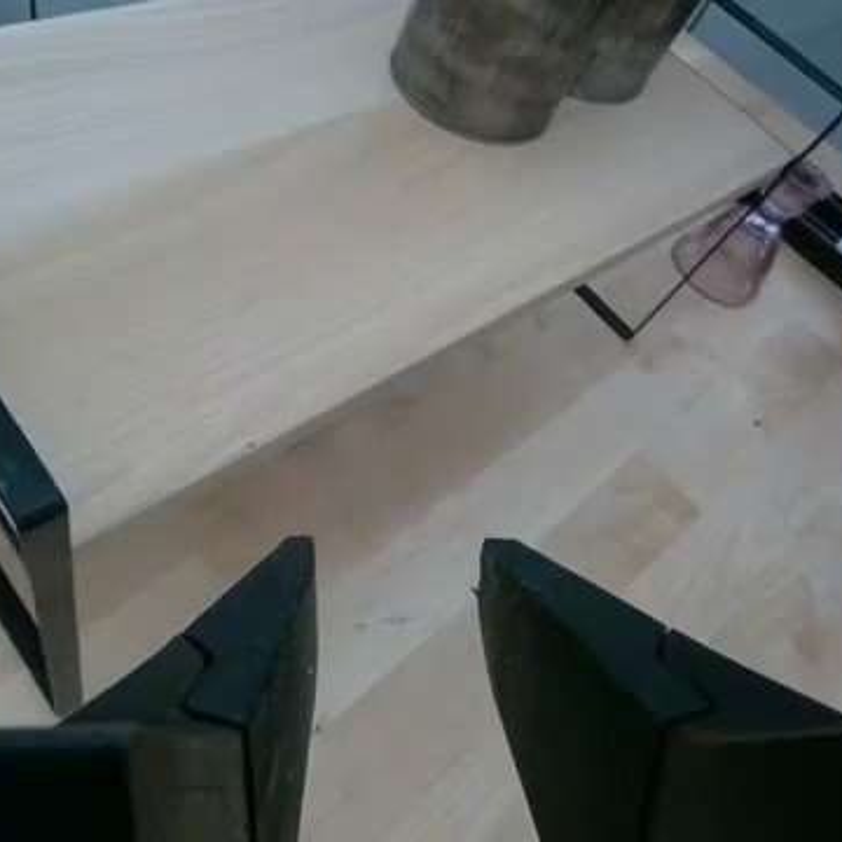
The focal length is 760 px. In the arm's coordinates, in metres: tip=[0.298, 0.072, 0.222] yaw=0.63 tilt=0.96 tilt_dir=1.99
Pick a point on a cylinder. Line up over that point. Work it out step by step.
Cylinder: at (489, 54)
Where the gripper would land: (175, 791)
Gap right in the picture ≈ 0.067 m
Gap up in the picture ≈ 0.232 m
Picture right, in the arm's axes = (cos(yaw), sin(yaw)) = (cos(0.63), sin(0.63)) = (0.808, 0.589)
Picture up, in the arm's axes = (-sin(yaw), cos(yaw)) = (-0.589, 0.808)
Move = gap right × picture right + gap up × picture up = 0.067 × (0.808, 0.589) + 0.232 × (-0.589, 0.808) = (-0.083, 0.227) m
Goal = tip + move = (0.298, 0.072) + (-0.083, 0.227) = (0.215, 0.299) m
Distance to move = √((-0.083)² + 0.227²) = 0.242 m
Lined up before the move (within 0.02 m)? 0.242 ≥ 0.02, so no
